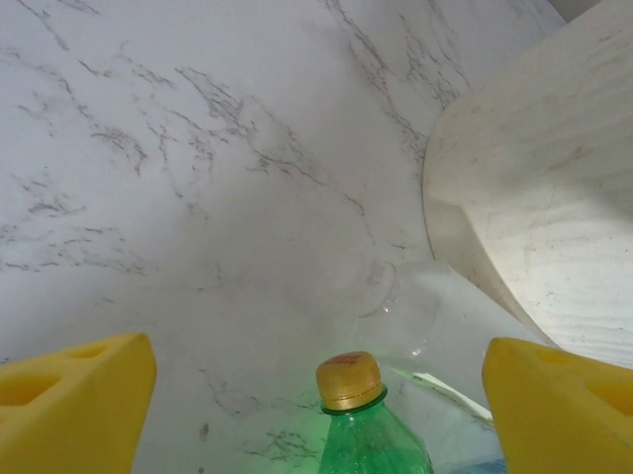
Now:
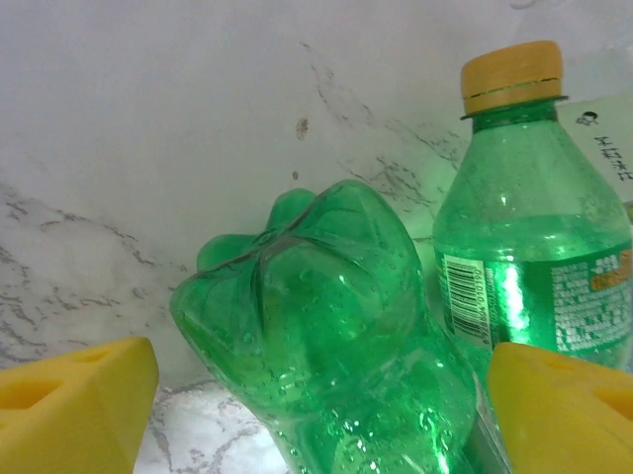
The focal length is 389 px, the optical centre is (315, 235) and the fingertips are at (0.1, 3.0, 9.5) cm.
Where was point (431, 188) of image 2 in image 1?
[315, 440]
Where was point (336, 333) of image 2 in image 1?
out of view
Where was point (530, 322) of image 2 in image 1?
out of view
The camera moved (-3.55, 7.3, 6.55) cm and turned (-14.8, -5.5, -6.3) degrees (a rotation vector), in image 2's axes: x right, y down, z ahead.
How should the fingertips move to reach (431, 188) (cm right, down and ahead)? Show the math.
Match in image 1: (315, 440)
Lens distortion: small
Without the rotation = (315, 440) rotated by (14.8, 5.5, 6.3) degrees = (336, 326)
Parallax in y = 326 - 188 = 138 px
Pixels from centre = 326 - 235 = 91 px
Depth = (focal length * move down - pixels from centre * move ahead) / parallax = (389 * 7.3 - 91 * 6.55) / 138 = (2839.7 - 596.05) / 138 = 2243.65 / 138 = 16.3 cm
Right of the camera = (x - centre x) * depth / focal length = (431 - 315) * 16.3 / 389 = 4.9 cm
Down from the camera = (y - centre y) * depth / focal length = (188 - 235) * 16.3 / 389 = -2.0 cm
From the fingertips = (right, down, depth) - fingertips = (4.9, -2.0, 16.3) - (0.1, 3.0, 9.5) = (4.8, -5.0, 6.8) cm
Between the fingers? no
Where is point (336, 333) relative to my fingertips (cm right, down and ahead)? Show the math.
Match in image 1: out of view, so can't triangulate
Estimated depth: about 9.2 cm
Right of the camera = (x - centre x) * depth / focal length = (336 - 315) * 9.2 / 389 = 0.5 cm
Down from the camera = (y - centre y) * depth / focal length = (333 - 235) * 9.2 / 389 = 2.3 cm
From the fingertips = (right, down, depth) - fingertips = (0.5, 2.3, 9.2) - (0.1, 3.0, 9.5) = (0.4, -0.7, -0.3) cm
Between the fingers? yes
